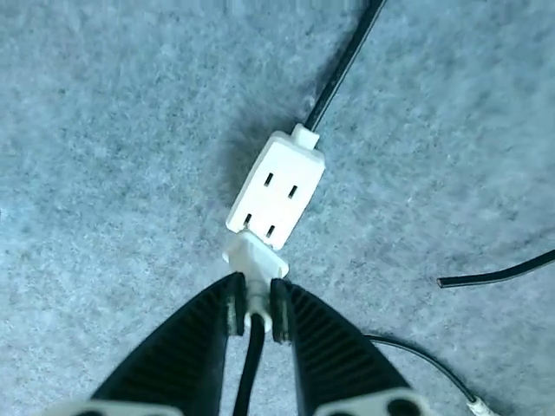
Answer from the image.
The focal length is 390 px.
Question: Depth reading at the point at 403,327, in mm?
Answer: 227

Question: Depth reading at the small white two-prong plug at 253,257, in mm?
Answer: 137

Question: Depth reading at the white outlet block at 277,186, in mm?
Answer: 171

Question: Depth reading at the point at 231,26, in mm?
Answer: 161

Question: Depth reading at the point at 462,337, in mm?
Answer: 228

